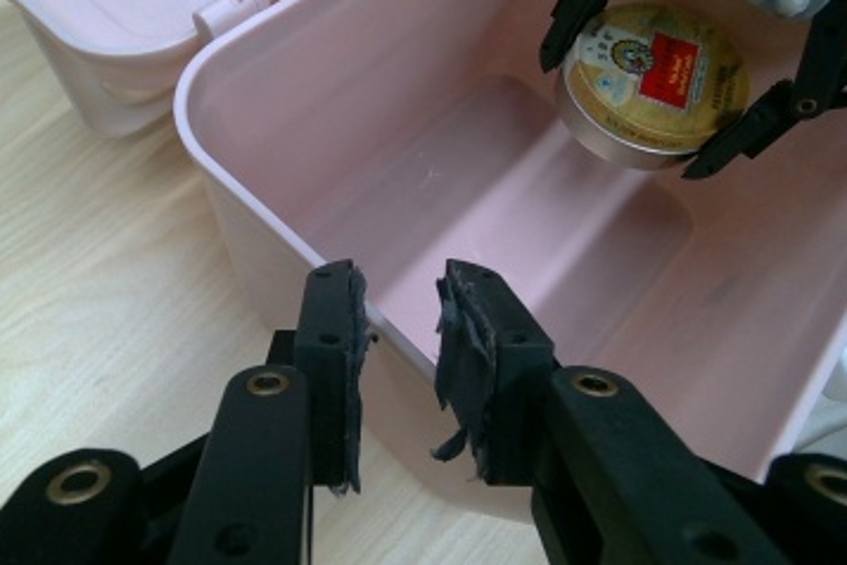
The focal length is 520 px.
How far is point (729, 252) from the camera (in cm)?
25.8
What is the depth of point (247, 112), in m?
0.172
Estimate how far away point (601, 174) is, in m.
0.280
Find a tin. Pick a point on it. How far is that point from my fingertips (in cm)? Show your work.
Where the fingertips would meet: at (399, 314), depth: about 11.4 cm
Tin: at (656, 74), depth: about 20.3 cm
Forward = object depth - fingertip depth = 20.3 - 11.4 = 8.9 cm
Right of the fingertips: about 11.0 cm
Down from the fingertips: about -8.9 cm
Straight-line distance = sqrt(forward^2 + right^2 + down^2) = sqrt(8.9^2 + 11.0^2 + (-8.9)^2) = 16.7 cm
